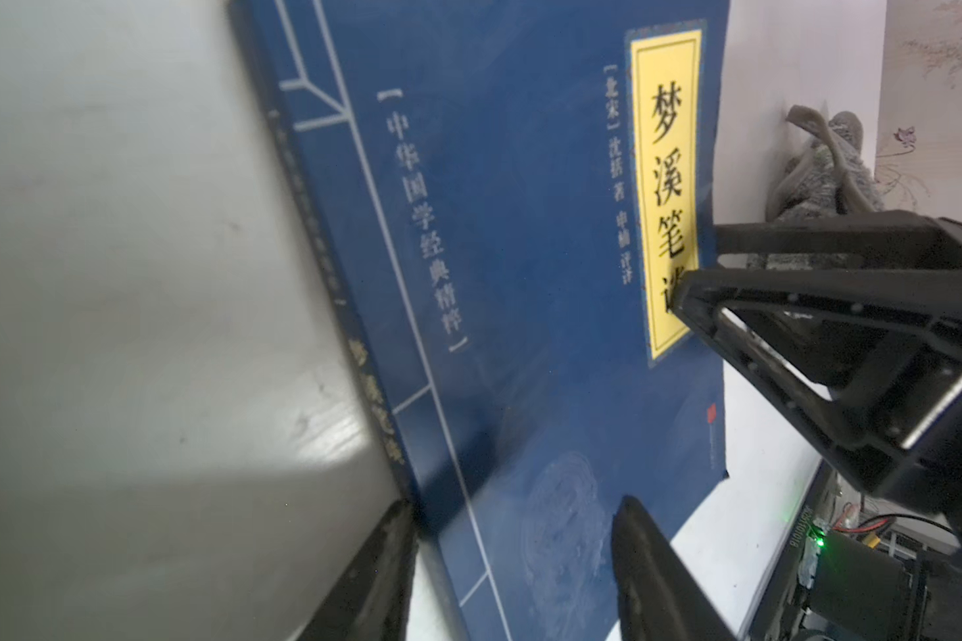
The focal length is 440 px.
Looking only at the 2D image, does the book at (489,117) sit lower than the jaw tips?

no

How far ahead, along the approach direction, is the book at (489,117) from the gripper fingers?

1.3in

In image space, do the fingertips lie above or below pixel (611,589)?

above

